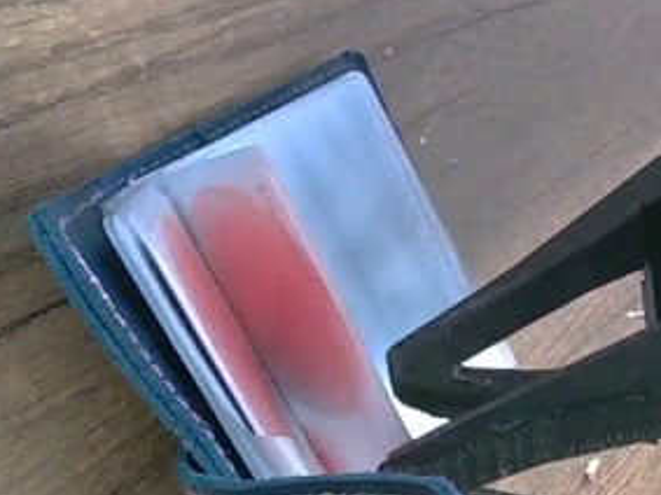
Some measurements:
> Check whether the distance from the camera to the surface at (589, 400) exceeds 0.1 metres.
Yes.
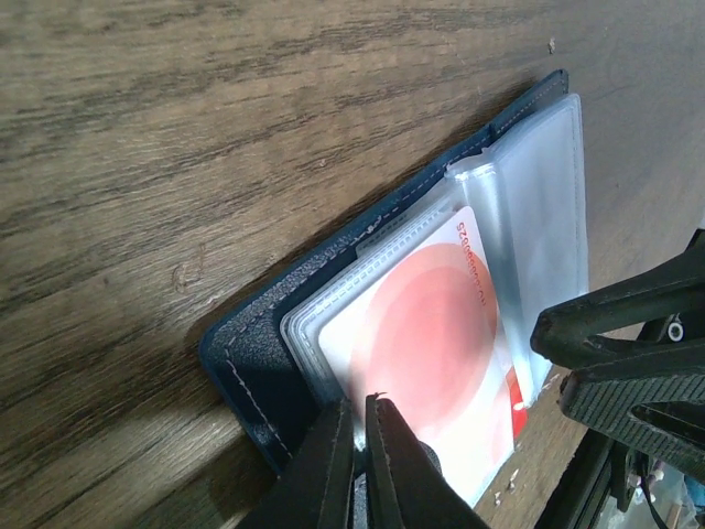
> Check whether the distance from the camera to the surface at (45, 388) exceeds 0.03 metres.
Yes.
